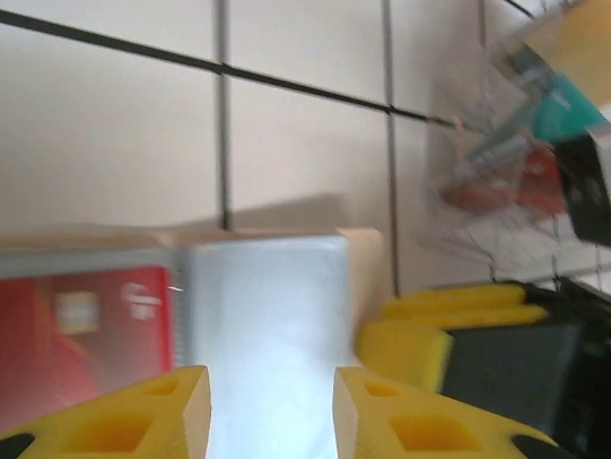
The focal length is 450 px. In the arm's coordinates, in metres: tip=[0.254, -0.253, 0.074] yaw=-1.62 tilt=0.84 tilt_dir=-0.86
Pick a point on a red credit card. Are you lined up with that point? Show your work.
Red credit card: pixel (64, 340)
Going straight down, the gripper lands at: (161, 348)
Error right in the picture ≈ -0.027 m
Error up in the picture ≈ 0.005 m
Picture right, in the arm's axes = (cos(yaw), sin(yaw)) = (cos(-1.62), sin(-1.62)) = (-0.049, -0.999)
Picture up, in the arm's axes = (-sin(yaw), cos(yaw)) = (0.999, -0.049)
Move = error right * picture right + error up * picture up = -0.027 * (-0.049, -0.999) + 0.005 * (0.999, -0.049) = (0.006, 0.027) m
New position = tip + move = (0.254, -0.253) + (0.006, 0.027) = (0.260, -0.226) m
Distance to move = sqrt(0.006^2 + 0.027^2) = 0.028 m
Lined up (within 0.02 m)? 0.028 >= 0.02, so no
